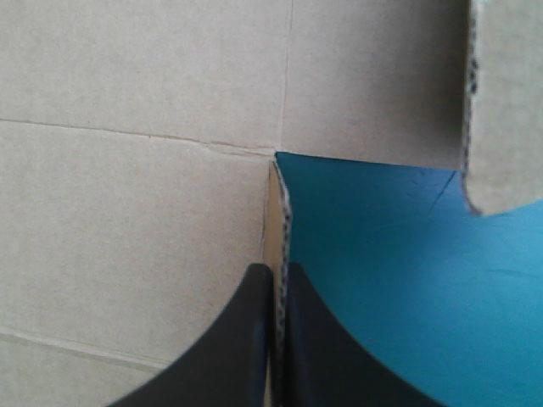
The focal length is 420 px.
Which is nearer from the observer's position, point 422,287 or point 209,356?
point 209,356

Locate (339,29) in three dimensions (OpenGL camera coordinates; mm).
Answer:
(25, 56, -153)

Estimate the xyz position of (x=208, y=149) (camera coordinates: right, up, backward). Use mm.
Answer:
(-25, 14, -170)

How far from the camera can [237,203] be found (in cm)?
17.1

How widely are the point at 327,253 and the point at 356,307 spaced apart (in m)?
0.03

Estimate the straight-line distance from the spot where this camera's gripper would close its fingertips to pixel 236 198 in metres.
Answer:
0.06

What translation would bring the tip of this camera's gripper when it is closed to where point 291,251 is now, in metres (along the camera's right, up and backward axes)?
(0.007, 0.005, -0.047)

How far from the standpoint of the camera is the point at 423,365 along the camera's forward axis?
16.7cm

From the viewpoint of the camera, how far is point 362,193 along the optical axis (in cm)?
16.1

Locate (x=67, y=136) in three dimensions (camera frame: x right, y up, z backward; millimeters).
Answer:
(-87, 20, -182)

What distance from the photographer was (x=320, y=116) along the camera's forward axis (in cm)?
16.0

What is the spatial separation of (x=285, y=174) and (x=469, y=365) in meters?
0.10

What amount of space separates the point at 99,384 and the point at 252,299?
0.466 feet

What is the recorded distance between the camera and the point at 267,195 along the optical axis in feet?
0.55

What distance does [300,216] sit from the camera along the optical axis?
0.548ft

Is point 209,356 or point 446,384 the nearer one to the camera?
point 209,356

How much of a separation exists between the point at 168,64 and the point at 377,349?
14.2 cm

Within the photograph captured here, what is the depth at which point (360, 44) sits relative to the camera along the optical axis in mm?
153

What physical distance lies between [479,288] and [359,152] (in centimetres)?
6.8

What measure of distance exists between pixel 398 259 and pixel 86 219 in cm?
13.3

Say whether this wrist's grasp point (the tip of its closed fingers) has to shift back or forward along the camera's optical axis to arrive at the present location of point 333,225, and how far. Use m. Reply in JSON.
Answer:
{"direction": "forward", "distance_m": 0.043}

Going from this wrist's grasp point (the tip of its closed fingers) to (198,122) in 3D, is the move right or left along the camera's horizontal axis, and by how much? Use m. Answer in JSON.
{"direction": "left", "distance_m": 0.030}

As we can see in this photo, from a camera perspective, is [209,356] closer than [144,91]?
Yes

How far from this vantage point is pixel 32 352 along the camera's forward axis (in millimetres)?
200

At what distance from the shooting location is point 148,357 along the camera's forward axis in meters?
0.19
